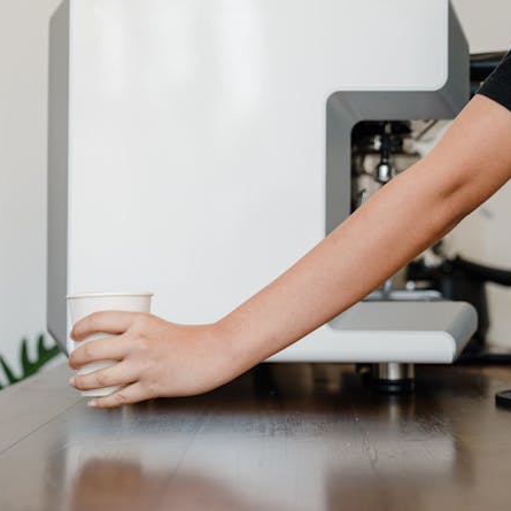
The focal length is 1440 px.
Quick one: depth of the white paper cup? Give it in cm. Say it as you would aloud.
one hundred thirty centimetres

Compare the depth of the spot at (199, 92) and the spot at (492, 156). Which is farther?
the spot at (199, 92)

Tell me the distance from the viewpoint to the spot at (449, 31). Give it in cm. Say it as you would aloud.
one hundred forty-nine centimetres

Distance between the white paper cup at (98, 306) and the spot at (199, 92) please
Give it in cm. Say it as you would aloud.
thirty centimetres

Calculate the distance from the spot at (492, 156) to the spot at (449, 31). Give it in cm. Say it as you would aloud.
thirty-six centimetres

